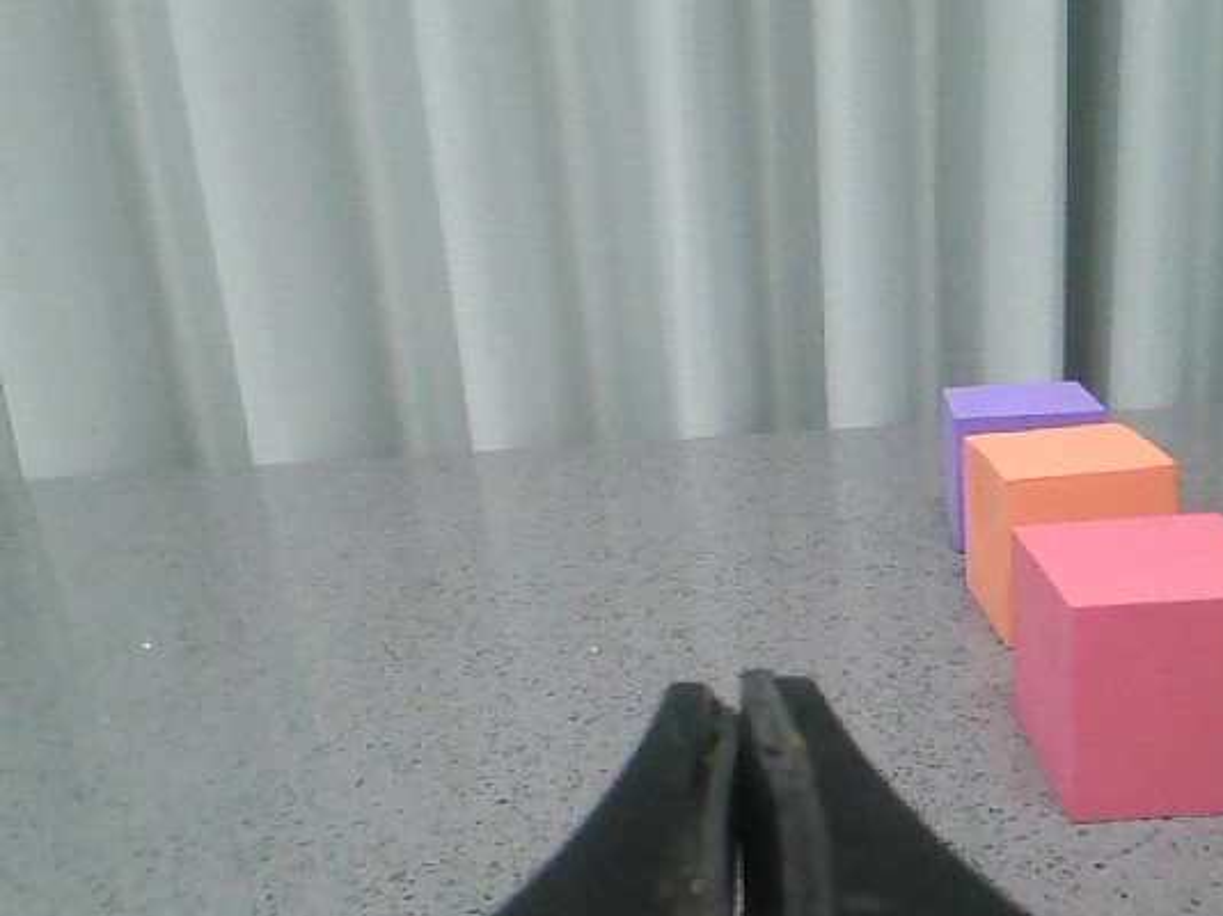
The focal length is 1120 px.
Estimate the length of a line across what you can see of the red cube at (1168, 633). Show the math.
Actual size ≈ 8.3 cm
Edge pixels: (1166, 516), (1172, 814)
Size in pixels = √((1172 − 1166)² + (814 − 516)²) = 298 px
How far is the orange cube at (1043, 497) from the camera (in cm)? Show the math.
Actual size ≈ 7.5 cm
Edge pixels: (968, 559), (1127, 429)
Size in pixels = √((1127 − 968)² + (559 − 429)²) = 205 px
Distance from the camera = focal length × actual size / size in pixels = 1120 × 7.5 / 205 = 41.0 cm
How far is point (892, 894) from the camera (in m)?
0.076
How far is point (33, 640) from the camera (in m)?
0.471
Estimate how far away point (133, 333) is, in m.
0.728
